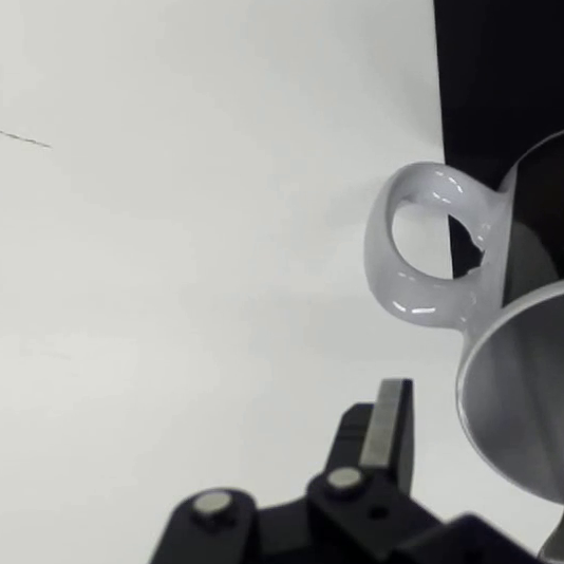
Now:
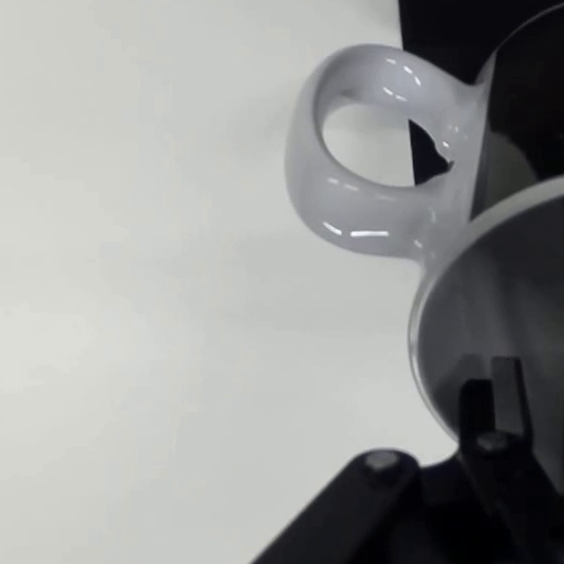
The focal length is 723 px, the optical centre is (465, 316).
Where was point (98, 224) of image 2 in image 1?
[195, 288]
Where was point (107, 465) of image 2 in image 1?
[181, 487]
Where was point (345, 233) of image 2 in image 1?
[408, 310]
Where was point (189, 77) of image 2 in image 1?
[278, 178]
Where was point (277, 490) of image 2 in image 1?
hidden
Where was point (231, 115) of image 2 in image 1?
[309, 206]
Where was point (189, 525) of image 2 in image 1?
hidden
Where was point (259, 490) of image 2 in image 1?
hidden
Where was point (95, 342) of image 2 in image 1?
[183, 382]
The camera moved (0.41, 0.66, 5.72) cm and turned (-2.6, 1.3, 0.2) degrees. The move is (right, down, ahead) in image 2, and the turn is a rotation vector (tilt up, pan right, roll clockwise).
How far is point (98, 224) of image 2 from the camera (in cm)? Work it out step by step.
In image 1: (195, 288)
Lens distortion: small
With the camera's turn undone = (195, 288) rotated by (2.6, -1.3, -0.2) degrees = (175, 256)
Shift in x = 175 - 98 = 77 px
Pixels from centre = 175 - 465 = -290 px
Depth = (focal length * move right - pixels from centre * move ahead) / shift = (723 * 0.41 - (-290) * 5.72) / 77 = (296.43 - (-1658.8)) / 77 = 1955.23 / 77 = 25.4 cm
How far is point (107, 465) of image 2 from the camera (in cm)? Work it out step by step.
In image 1: (181, 487)
Lens distortion: small
With the camera's turn undone = (181, 487) rotated by (2.6, -1.3, -0.2) degrees = (165, 455)
Shift in x = 165 - 107 = 58 px
Pixels from centre = 165 - 465 = -300 px
Depth = (focal length * move right - pixels from centre * move ahead) / shift = (723 * 0.41 - (-300) * 5.72) / 58 = (296.43 - (-1716)) / 58 = 2012.43 / 58 = 34.7 cm
